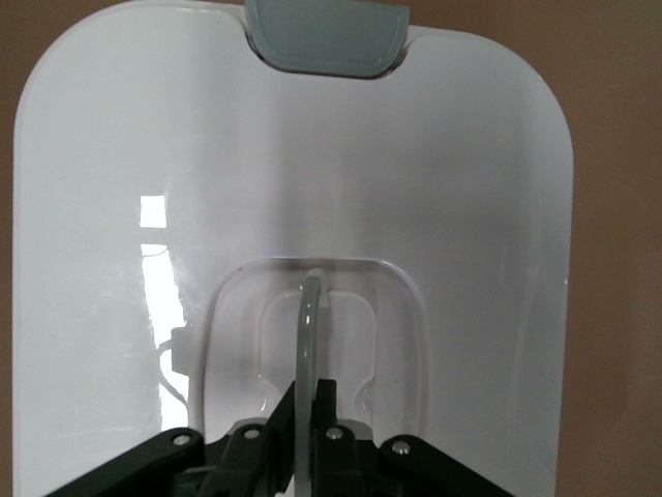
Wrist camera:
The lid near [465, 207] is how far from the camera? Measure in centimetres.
19.3
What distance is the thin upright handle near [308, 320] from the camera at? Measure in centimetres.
16.0
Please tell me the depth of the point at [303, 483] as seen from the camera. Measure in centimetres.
12.5
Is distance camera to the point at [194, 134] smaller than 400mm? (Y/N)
Y
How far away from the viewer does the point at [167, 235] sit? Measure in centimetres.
17.9
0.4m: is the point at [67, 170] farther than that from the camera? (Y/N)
N
